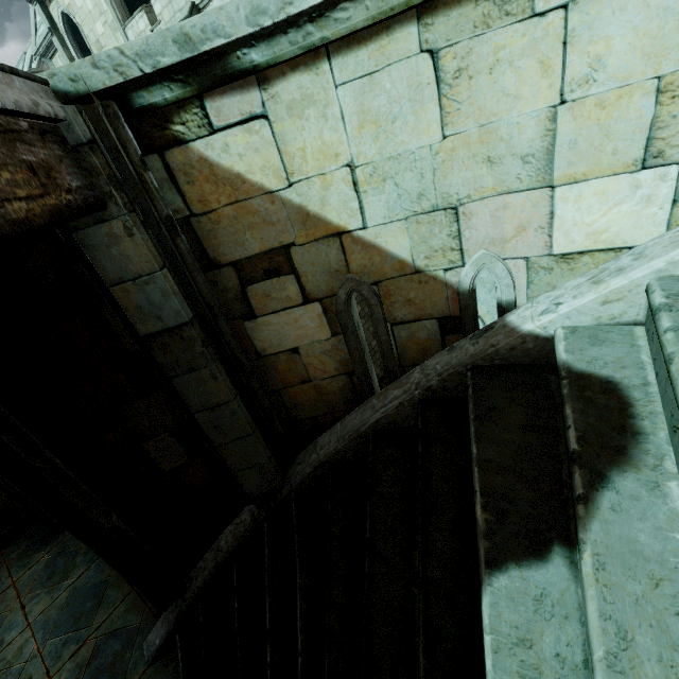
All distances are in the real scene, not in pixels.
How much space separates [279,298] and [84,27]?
26.3 m

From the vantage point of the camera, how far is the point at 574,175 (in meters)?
1.87

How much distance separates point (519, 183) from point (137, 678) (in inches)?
213

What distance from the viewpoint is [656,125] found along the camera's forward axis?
163cm

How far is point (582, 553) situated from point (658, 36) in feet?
6.96

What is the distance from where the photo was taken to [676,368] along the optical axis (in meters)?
1.18

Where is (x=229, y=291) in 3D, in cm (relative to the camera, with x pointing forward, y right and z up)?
(263, -85, 37)

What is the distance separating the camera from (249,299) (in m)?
2.68

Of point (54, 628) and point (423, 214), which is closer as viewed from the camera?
point (423, 214)

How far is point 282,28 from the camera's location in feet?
5.84

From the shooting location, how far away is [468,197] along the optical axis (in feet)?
6.97

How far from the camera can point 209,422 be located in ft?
8.86

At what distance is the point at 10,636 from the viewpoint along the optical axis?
4.07m

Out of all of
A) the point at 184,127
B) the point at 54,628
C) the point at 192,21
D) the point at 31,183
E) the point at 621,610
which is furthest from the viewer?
the point at 54,628

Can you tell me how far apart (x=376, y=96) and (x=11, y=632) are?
22.4 ft

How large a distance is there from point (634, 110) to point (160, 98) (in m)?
2.50

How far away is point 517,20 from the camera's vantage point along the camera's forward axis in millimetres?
1633

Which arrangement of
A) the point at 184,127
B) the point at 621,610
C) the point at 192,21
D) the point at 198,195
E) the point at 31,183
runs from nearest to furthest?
1. the point at 621,610
2. the point at 31,183
3. the point at 192,21
4. the point at 184,127
5. the point at 198,195

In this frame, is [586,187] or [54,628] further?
[54,628]

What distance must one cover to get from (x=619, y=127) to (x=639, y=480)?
1.66 meters

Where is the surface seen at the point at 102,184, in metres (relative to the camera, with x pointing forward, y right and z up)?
(1.85, -1.29, 0.85)

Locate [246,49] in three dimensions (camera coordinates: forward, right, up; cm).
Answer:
(185, -51, 158)
